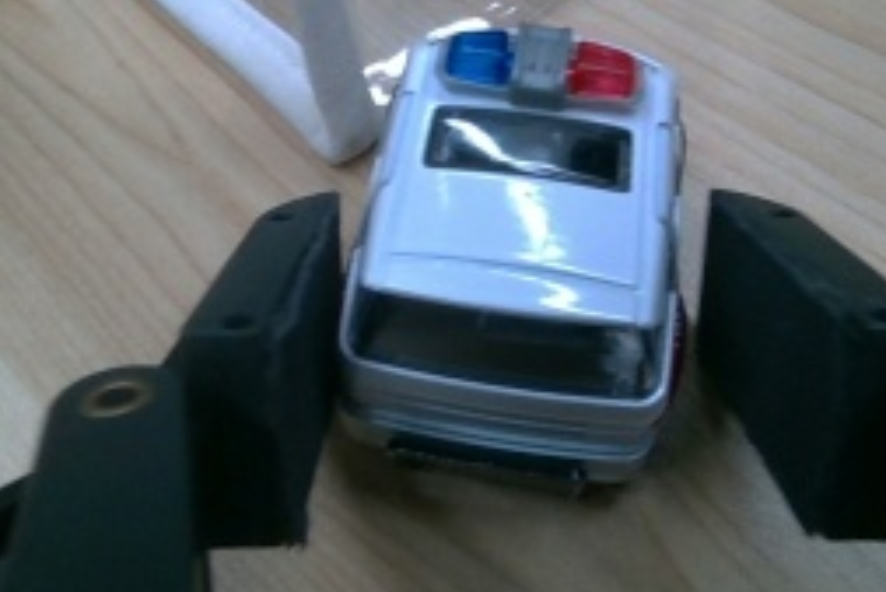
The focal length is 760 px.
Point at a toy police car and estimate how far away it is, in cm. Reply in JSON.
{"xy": [509, 338], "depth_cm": 8.0}
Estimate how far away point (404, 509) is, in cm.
9.7
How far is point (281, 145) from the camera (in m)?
0.12
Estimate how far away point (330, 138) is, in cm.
11.7
